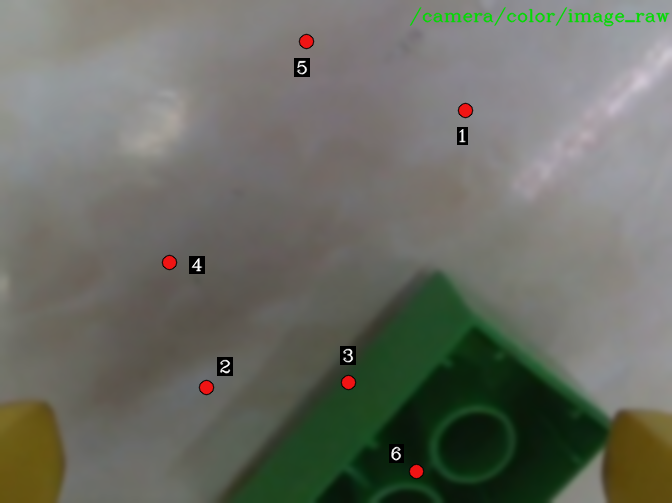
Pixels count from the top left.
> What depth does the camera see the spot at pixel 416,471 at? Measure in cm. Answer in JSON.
{"answer_cm": 10.5}
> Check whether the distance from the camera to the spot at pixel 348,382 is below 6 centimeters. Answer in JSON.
{"answer": false}
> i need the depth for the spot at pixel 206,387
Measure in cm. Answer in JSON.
{"answer_cm": 11.7}
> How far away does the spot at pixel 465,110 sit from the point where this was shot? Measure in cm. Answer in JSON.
{"answer_cm": 10.6}
